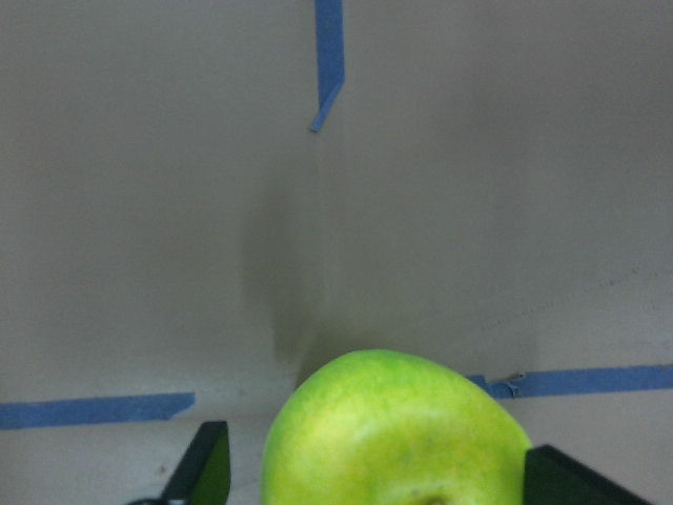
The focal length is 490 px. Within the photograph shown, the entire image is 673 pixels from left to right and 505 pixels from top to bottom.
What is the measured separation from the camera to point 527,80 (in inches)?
7.14

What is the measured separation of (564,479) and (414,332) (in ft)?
0.24

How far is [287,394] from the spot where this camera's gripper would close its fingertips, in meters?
0.04

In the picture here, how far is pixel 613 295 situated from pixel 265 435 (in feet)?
0.47

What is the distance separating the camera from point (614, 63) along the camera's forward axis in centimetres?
18.2

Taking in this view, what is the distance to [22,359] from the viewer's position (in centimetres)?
17.9

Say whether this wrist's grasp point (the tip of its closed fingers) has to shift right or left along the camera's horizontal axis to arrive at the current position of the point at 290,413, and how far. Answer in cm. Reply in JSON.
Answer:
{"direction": "left", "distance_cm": 2.6}

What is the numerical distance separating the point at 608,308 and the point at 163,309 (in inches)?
6.62

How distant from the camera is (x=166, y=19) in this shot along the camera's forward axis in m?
0.17

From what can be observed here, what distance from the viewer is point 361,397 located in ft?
0.46

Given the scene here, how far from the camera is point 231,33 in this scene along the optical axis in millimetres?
176

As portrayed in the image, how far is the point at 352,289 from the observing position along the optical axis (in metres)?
0.18

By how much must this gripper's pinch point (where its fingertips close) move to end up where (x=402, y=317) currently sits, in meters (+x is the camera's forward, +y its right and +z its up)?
(0.024, 0.012, 0.033)

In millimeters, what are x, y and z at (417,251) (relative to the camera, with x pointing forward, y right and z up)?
(183, 30, 0)

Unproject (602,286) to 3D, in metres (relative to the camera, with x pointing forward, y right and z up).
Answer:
(0.187, 0.101, -0.013)

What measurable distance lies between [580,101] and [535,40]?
2.8 cm

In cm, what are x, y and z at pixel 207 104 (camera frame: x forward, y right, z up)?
(17.7, -4.7, 5.3)

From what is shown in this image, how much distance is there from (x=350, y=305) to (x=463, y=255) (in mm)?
46

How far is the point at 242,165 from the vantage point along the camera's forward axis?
179 millimetres

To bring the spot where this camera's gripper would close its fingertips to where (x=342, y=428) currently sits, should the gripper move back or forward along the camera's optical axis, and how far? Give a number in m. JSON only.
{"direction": "back", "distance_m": 0.025}

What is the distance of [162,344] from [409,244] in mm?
99

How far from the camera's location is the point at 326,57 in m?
0.18
